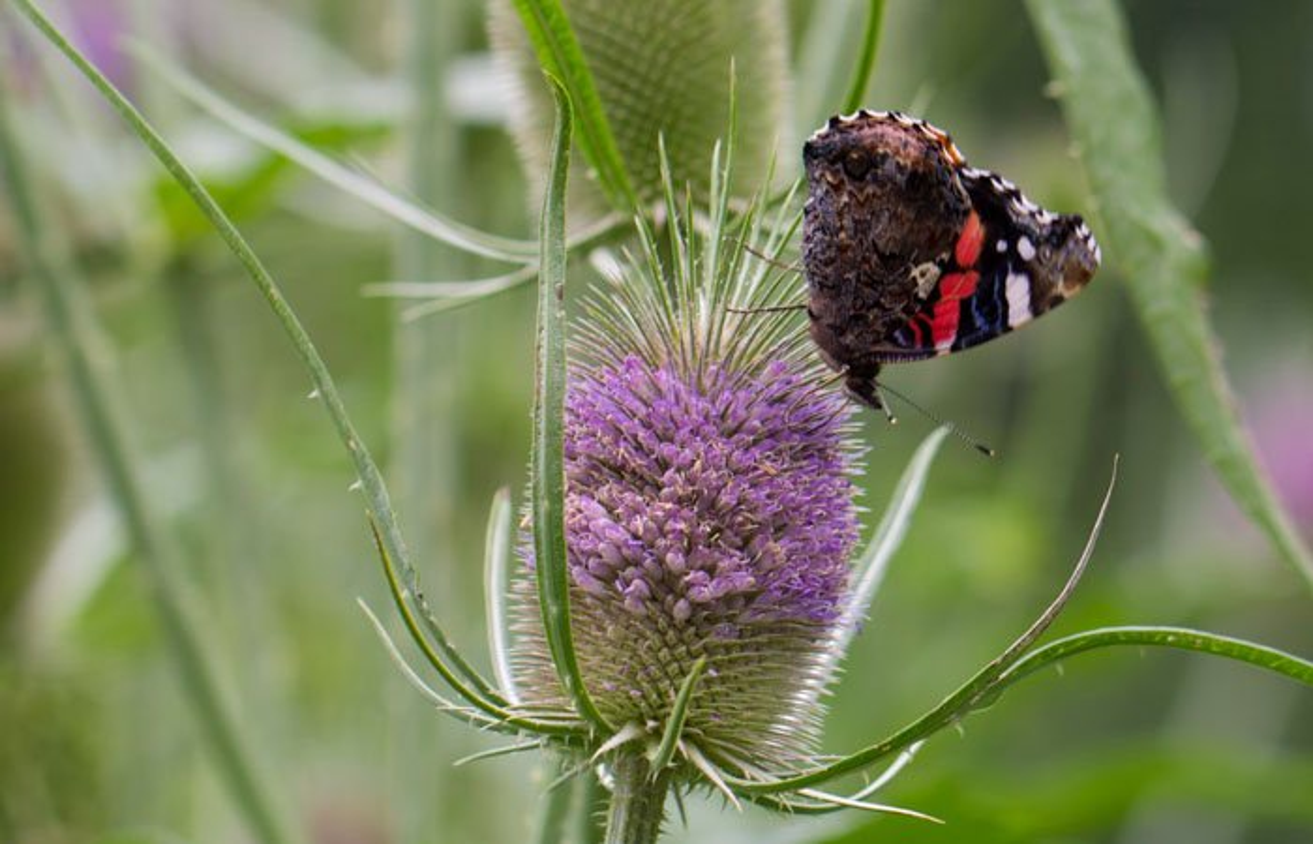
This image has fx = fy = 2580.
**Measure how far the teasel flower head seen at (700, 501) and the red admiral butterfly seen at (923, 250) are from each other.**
Around 4.7 centimeters.

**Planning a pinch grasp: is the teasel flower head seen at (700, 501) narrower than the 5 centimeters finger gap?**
Yes

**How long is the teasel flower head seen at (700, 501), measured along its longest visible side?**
close to 6.5 centimeters

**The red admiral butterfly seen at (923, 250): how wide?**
Maybe 3.4 centimeters.

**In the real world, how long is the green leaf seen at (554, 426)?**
6.8 centimeters.

